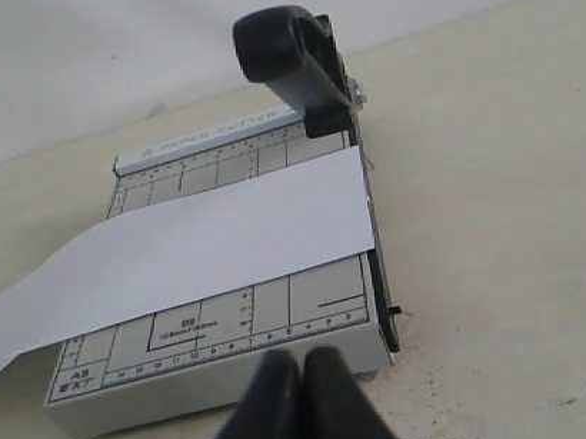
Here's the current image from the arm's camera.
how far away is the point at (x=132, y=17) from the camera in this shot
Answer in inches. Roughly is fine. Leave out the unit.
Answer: 24
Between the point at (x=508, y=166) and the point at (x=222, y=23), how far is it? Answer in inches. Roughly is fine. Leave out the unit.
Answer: 11
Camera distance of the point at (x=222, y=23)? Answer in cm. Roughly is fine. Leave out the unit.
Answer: 60
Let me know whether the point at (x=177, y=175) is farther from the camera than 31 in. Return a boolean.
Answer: False
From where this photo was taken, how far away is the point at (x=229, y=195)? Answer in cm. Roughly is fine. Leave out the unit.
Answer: 45
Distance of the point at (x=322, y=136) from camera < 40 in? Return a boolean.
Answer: True
